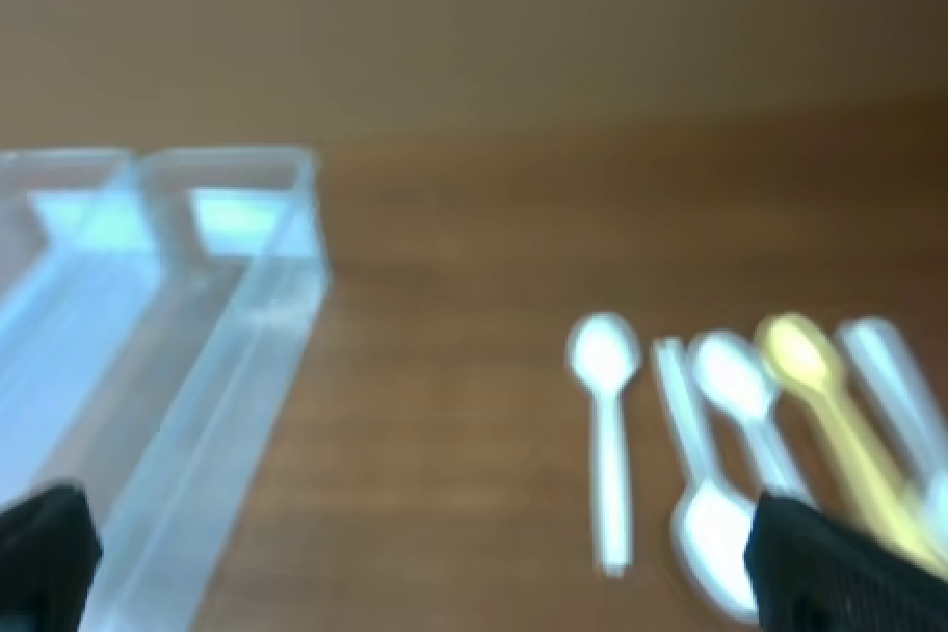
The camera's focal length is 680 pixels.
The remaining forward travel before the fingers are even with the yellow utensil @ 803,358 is 26.0 centimeters.
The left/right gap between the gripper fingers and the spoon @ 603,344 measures 11.3 centimeters to the right.
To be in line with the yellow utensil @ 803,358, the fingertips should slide 21.9 centimeters to the right.
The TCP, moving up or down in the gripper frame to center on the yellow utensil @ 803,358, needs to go 13.4 centimeters down.
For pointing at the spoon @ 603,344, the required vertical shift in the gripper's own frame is down.
